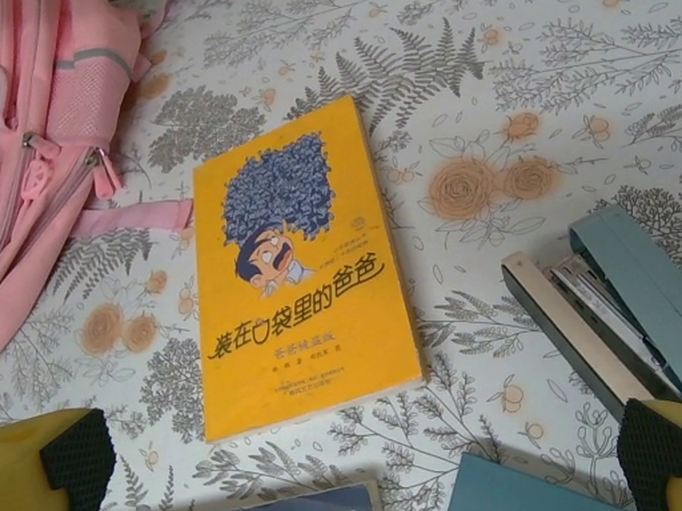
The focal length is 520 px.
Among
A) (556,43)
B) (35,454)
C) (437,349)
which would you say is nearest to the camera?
(35,454)

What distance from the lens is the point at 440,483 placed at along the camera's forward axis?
0.27 metres

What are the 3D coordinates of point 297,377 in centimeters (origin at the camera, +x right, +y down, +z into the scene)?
(-2.5, 7.1, 30.8)

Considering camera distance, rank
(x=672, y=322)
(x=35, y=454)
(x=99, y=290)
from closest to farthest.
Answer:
(x=35, y=454)
(x=672, y=322)
(x=99, y=290)

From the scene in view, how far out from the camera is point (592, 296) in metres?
0.25

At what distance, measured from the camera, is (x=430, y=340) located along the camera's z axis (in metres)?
0.30

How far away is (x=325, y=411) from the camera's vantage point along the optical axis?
29.8 cm

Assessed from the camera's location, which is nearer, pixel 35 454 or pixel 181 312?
pixel 35 454

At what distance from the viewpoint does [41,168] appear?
0.44 meters

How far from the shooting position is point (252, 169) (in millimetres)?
385

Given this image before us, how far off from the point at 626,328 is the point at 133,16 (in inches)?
20.05

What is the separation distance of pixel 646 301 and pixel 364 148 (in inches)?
7.62

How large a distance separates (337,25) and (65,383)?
1.171 ft

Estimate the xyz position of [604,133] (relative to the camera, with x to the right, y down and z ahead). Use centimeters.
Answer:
(15.6, -7.2, 29.9)

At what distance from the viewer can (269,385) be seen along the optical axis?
1.032 feet

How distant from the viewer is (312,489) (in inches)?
11.66

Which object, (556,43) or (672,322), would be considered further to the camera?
(556,43)

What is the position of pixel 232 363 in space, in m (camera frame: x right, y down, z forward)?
(-0.068, 0.068, 0.331)

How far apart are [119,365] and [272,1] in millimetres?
345

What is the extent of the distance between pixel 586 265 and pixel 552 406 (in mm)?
73

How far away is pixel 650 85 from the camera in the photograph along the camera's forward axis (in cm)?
29.7

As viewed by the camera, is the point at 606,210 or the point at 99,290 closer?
the point at 606,210

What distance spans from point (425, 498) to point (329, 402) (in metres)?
0.07
